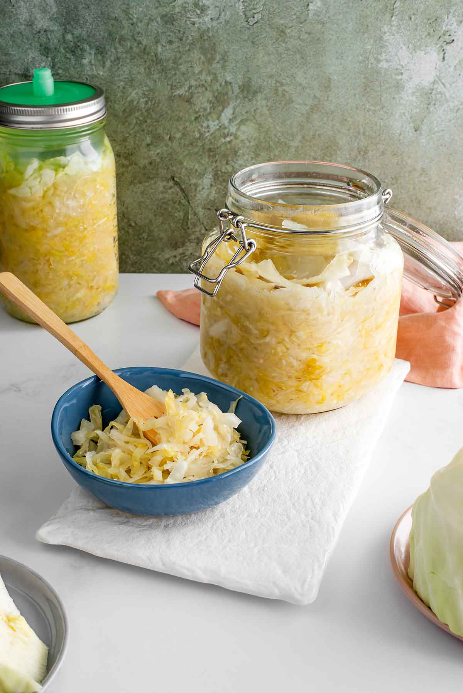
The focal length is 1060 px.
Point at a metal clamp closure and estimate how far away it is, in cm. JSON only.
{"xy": [215, 244], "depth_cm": 73.1}
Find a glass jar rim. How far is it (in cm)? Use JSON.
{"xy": [306, 195], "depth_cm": 81.3}
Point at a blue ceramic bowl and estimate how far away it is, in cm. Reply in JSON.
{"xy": [162, 493], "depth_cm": 63.3}
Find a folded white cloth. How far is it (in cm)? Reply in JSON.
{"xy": [253, 518], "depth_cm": 67.3}
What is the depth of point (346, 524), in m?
0.682
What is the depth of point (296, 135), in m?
0.949
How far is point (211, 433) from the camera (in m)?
0.674
